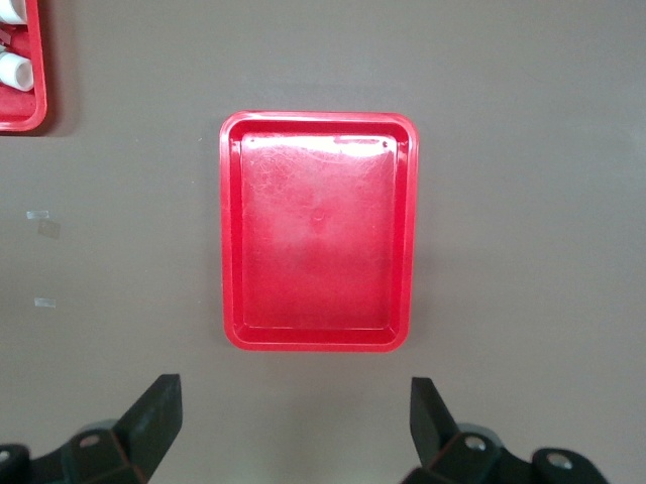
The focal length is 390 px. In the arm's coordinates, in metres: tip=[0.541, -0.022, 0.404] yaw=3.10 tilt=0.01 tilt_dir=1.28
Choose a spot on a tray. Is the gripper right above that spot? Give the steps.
Tray: at (319, 186)
Going straight down, the gripper lands at: (316, 249)
Offset right in the image ≈ 0.006 m
Offset up in the image ≈ 0.091 m
Image right, in the arm's axes = (cos(yaw), sin(yaw)) = (cos(3.10), sin(3.10)) = (-0.999, 0.042)
Image up, in the arm's axes = (-sin(yaw), cos(yaw)) = (-0.042, -0.999)
Move = offset right × image right + offset up × image up = 0.006 × (-0.999, 0.042) + 0.091 × (-0.042, -0.999) = (-0.010, -0.091) m
Goal = tip + move = (0.541, -0.022) + (-0.010, -0.091) = (0.531, -0.113) m
Length of the move = √((-0.010)² + (-0.091)²) = 0.092 m
Lined up (within 0.02 m)? 0.092 ≥ 0.02, so no
